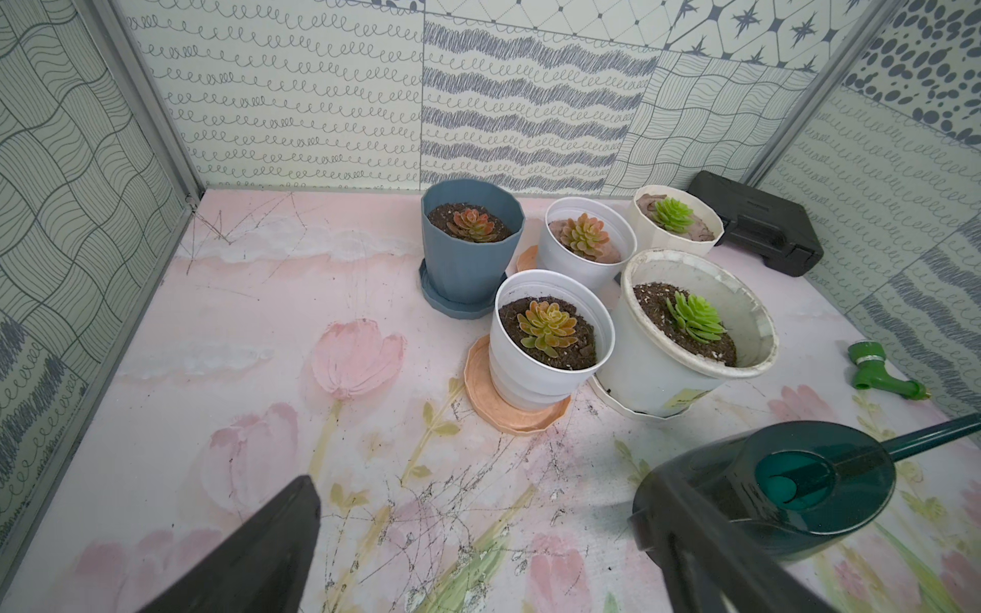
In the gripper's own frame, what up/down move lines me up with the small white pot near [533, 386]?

13.7 cm down

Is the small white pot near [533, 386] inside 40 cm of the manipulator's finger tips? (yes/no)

Yes

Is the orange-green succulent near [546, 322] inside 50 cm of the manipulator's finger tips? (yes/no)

Yes

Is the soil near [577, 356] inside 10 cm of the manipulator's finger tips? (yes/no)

No

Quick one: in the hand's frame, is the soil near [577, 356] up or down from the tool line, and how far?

12.9 cm down

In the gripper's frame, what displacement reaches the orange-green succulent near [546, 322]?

6.5 cm to the right, then 9.3 cm down, then 24.5 cm forward

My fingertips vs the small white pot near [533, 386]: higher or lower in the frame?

Lower

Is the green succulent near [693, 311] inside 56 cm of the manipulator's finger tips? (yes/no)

Yes

